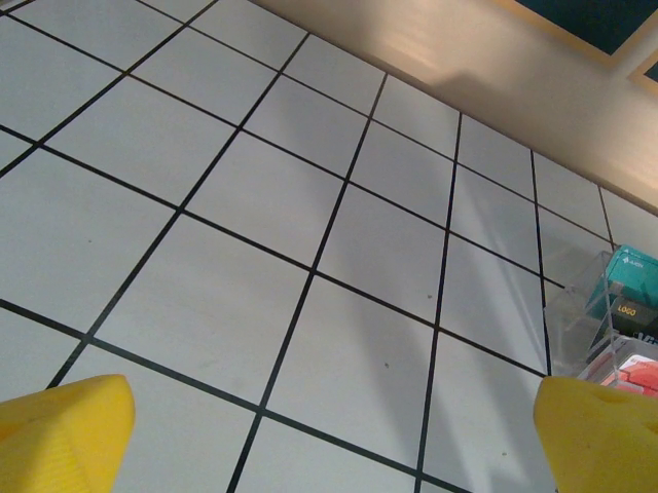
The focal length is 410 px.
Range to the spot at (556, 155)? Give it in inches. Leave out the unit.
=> 20.7
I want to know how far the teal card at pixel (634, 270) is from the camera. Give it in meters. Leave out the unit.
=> 0.307
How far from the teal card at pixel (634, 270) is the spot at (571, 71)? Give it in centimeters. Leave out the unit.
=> 26.5
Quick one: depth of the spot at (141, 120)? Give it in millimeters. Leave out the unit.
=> 305
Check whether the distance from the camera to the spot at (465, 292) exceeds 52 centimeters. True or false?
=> false
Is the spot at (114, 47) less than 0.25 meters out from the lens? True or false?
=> false
